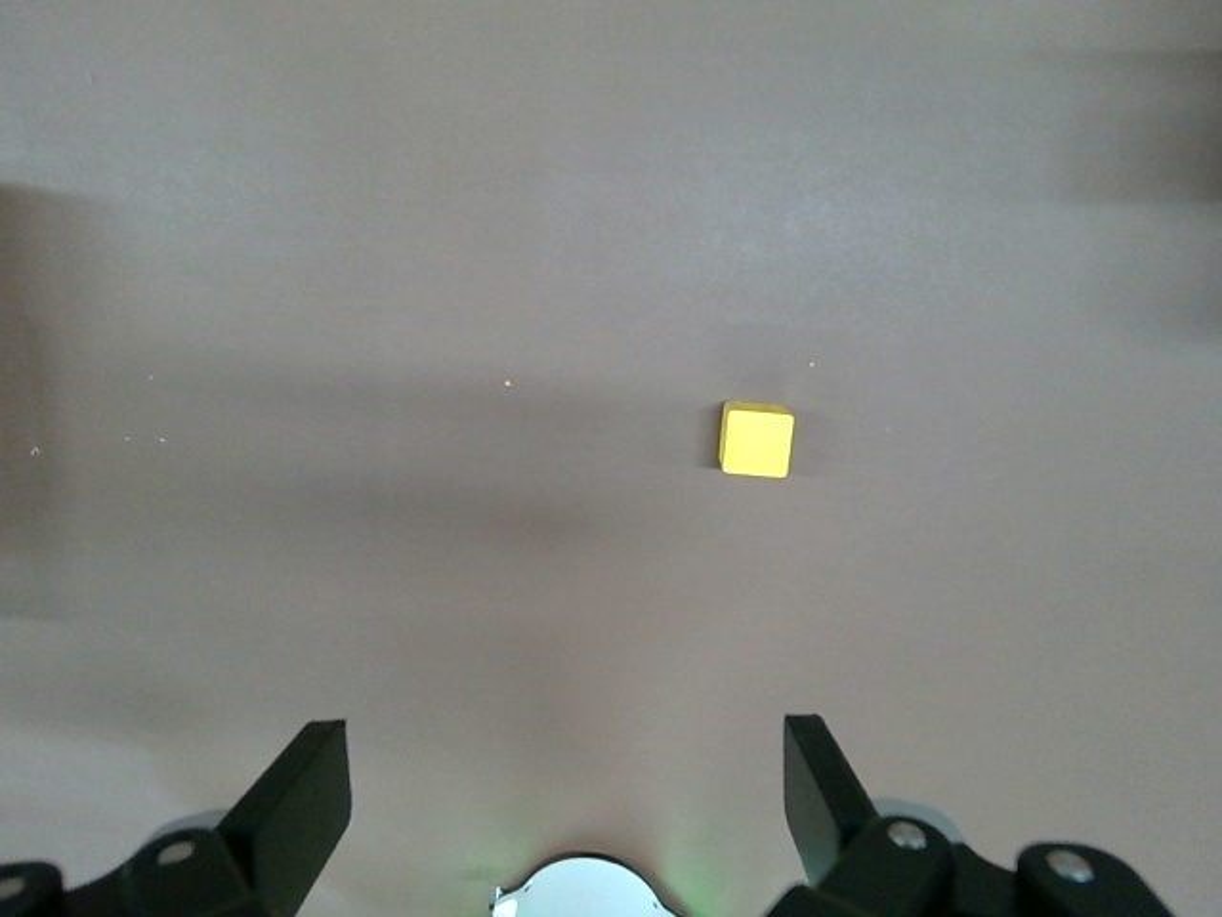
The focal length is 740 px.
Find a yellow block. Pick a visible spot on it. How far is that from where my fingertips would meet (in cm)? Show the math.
Where the fingertips would meet: at (567, 730), depth ≈ 16.4 cm
Yellow block: at (757, 430), depth ≈ 55.6 cm
Forward = object depth − fingertip depth = 55.6 − 16.4 = 39.2 cm
Right of the fingertips ≈ 11.7 cm
Down from the fingertips ≈ -8.3 cm
Straight-line distance = √(forward² + right² + down²) = √(39.2² + 11.7² + (-8.3)²) = 41.7 cm
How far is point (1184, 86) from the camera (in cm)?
52.4
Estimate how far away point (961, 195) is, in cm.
55.2
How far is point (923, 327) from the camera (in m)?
0.576
